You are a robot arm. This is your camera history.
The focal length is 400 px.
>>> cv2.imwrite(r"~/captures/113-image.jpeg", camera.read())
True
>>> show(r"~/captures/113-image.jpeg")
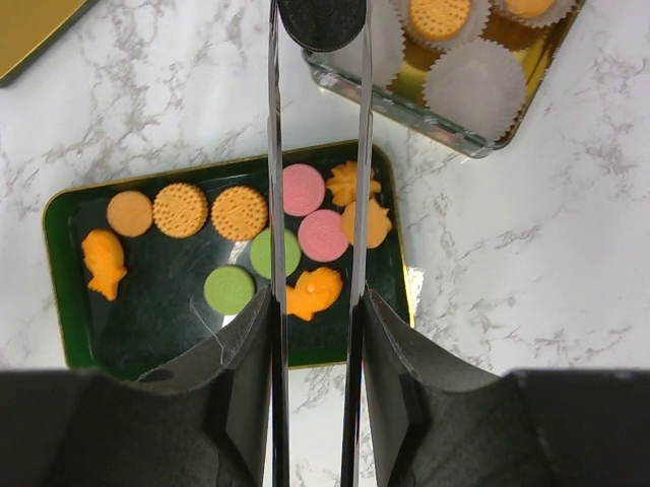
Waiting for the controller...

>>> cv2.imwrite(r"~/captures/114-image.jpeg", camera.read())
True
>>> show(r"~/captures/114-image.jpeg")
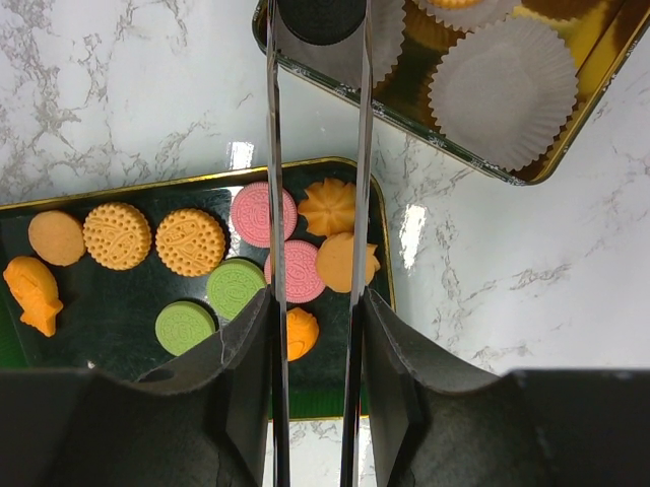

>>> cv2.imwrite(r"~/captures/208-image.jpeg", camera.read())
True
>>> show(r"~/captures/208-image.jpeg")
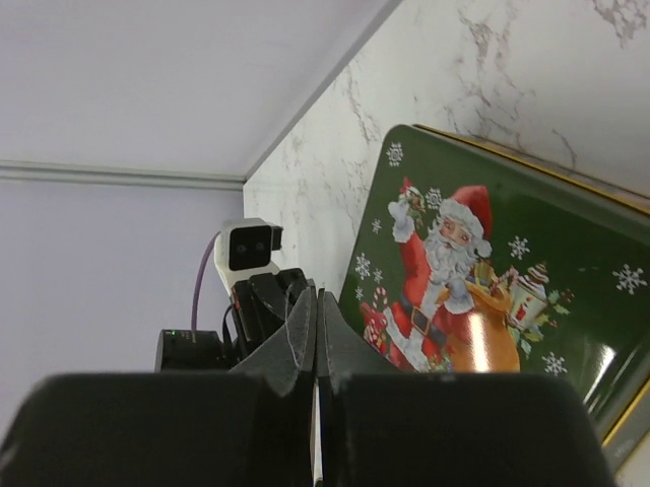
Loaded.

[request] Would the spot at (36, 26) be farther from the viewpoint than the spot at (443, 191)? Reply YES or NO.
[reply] YES.
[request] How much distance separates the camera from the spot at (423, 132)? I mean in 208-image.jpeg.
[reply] 21.2 cm.
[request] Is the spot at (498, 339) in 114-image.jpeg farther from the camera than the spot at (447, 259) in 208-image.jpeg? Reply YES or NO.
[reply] YES.
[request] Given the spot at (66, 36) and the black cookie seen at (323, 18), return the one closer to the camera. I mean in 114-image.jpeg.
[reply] The black cookie seen at (323, 18).
